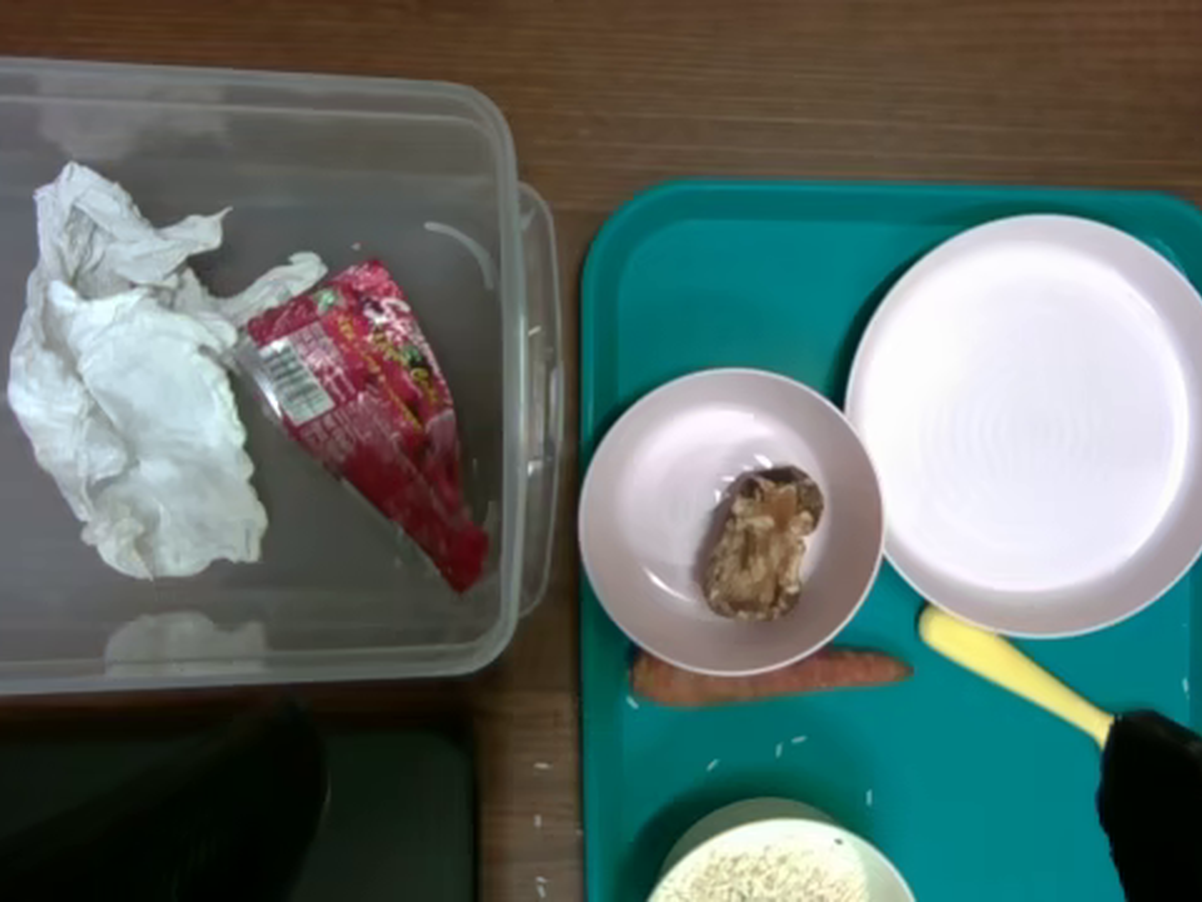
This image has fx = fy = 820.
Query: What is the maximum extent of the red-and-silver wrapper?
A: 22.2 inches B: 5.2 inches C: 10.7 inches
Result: B
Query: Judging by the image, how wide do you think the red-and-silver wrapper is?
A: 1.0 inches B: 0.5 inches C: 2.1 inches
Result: C
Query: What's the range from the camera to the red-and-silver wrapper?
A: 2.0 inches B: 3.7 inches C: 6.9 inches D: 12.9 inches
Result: D
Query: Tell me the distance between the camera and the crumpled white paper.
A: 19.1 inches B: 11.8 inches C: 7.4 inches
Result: B
